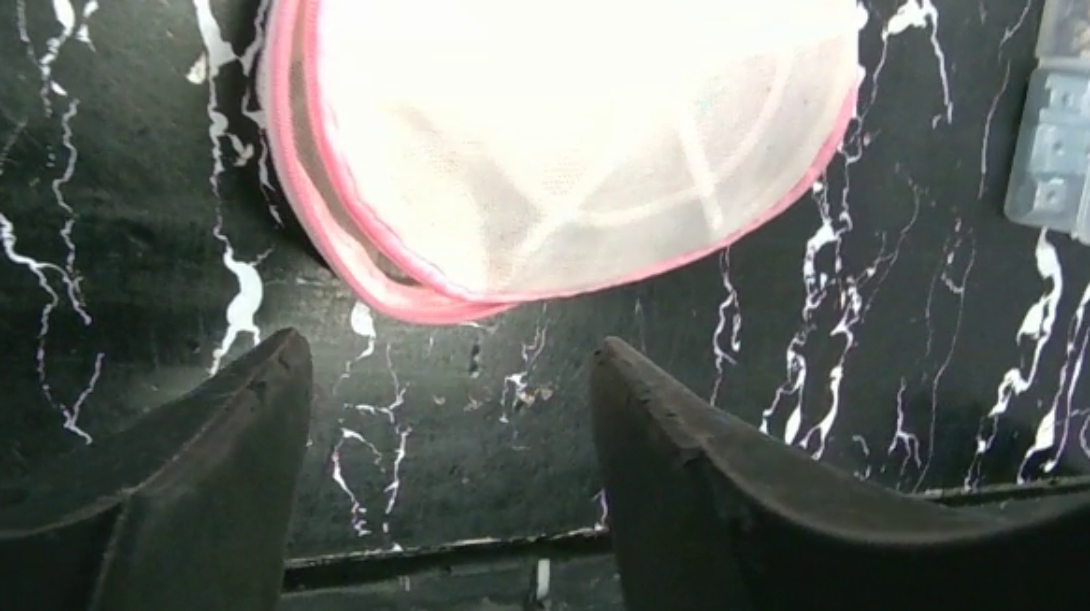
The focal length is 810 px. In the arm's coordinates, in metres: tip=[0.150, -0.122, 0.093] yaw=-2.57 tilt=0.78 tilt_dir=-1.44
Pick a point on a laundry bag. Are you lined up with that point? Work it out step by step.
Laundry bag: at (559, 71)
Where the gripper would land if it went straight down: (360, 288)
Gap right in the picture ≈ 0.044 m
Gap up in the picture ≈ 0.053 m
Picture right, in the arm's axes = (cos(yaw), sin(yaw)) = (cos(-2.57), sin(-2.57)) = (-0.841, -0.541)
Picture up, in the arm's axes = (-sin(yaw), cos(yaw)) = (0.541, -0.841)
Move = gap right * picture right + gap up * picture up = 0.044 * (-0.841, -0.541) + 0.053 * (0.541, -0.841) = (-0.008, -0.068) m
Goal = tip + move = (0.150, -0.122) + (-0.008, -0.068) = (0.142, -0.190) m
Distance to move = sqrt((-0.008)^2 + (-0.068)^2) = 0.068 m
Lined up (within 0.02 m)? 0.068 >= 0.02, so no
